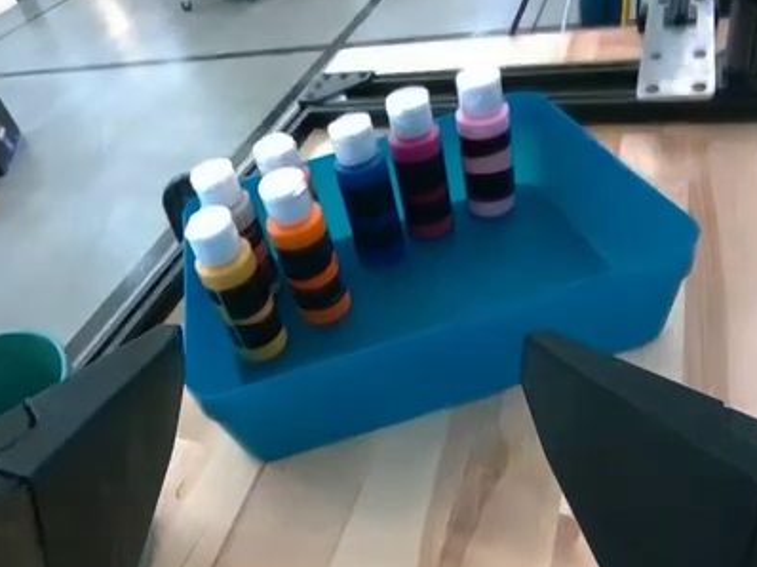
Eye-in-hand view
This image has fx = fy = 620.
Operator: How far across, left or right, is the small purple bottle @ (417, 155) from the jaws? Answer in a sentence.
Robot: Relative to the jaws, the side-to-side position of the small purple bottle @ (417, 155) is 6.4 centimetres to the right.
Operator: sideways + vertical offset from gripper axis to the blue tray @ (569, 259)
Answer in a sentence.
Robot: To center the blue tray @ (569, 259) on the tool axis, the gripper moves 15.6 centimetres to the right and 8.2 centimetres down.
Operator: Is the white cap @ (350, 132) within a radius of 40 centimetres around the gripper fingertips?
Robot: yes
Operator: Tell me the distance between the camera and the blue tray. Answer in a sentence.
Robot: From where the picture was taken, the blue tray is about 37.9 centimetres away.
